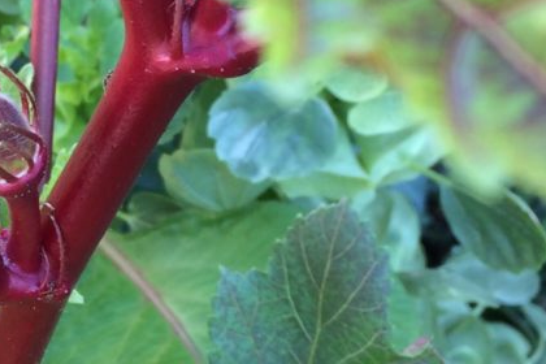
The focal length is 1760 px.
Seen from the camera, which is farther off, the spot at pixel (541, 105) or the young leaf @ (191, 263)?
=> My answer is the young leaf @ (191, 263).
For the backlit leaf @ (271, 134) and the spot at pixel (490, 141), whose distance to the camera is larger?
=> Probably the backlit leaf @ (271, 134).
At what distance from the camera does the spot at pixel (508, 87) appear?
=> Close to 23.0 cm.
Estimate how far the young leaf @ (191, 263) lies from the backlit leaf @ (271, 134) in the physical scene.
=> ~4.3 cm
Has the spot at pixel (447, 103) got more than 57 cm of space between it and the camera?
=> No.
